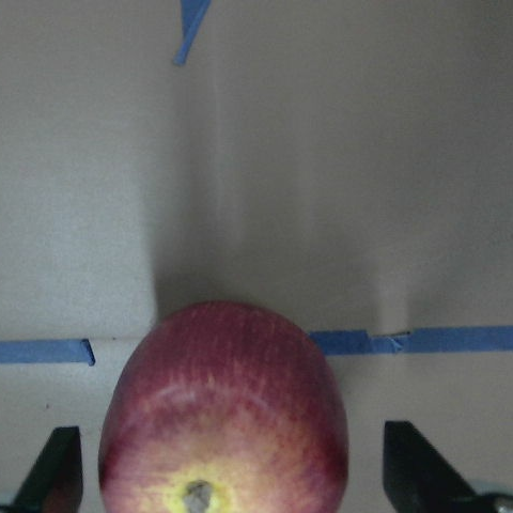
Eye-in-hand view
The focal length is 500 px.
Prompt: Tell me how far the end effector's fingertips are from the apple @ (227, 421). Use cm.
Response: 4.1 centimetres

